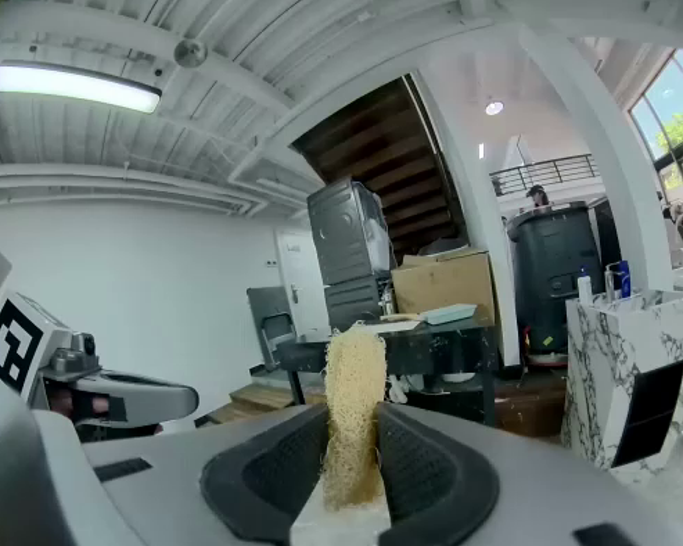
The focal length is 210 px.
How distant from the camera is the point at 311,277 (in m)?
3.879

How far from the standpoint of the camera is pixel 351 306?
5.561ft

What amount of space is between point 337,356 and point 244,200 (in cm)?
314.6

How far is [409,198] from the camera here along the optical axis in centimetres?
253.3

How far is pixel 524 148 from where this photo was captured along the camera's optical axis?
2365 mm

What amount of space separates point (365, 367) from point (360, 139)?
2.467m

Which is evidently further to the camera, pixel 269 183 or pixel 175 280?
pixel 269 183

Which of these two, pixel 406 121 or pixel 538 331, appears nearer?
pixel 538 331

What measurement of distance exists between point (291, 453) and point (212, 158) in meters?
2.971

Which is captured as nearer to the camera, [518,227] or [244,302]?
[518,227]

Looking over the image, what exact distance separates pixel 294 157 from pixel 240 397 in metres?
2.805

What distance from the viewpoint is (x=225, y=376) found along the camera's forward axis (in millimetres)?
2195

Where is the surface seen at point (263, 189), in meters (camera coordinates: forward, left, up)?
(2.636, 1.011, 1.110)

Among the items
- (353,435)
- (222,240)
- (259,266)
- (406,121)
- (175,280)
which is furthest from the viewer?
(259,266)

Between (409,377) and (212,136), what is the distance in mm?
2814

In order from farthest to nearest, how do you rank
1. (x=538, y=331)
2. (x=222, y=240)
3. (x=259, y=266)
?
(x=259, y=266)
(x=222, y=240)
(x=538, y=331)

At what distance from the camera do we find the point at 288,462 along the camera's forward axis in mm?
65

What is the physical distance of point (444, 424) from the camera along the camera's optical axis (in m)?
0.066

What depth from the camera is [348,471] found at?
3.24 inches

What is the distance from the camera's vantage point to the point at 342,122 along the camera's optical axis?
1900 mm

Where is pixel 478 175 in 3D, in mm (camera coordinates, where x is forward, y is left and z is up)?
(1129, -842, 638)

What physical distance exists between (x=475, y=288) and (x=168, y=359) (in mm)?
2792

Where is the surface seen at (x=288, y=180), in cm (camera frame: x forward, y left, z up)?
(284.6, 73.6, 129.8)
